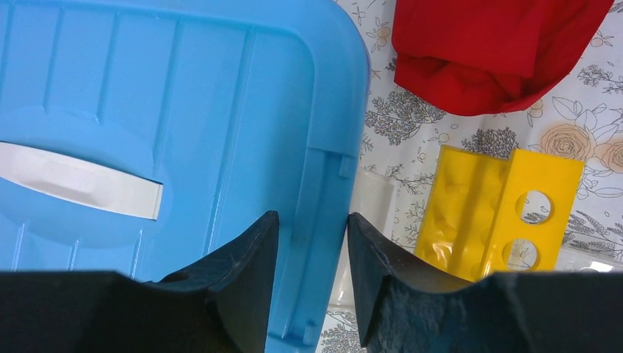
Is the robot's tool lined up with the blue lid, allowing 40 mm of error?
Answer: Nope.
Euclidean distance, fingertips → the red cloth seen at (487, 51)? Report lengths in millimeters. Tell me briefly.
Answer: 207 mm in a straight line.
What's the forward offset of the blue lid from the fingertips along the tool axis? Report lengths in millimeters. Tell me briefly.
Answer: 58 mm more.
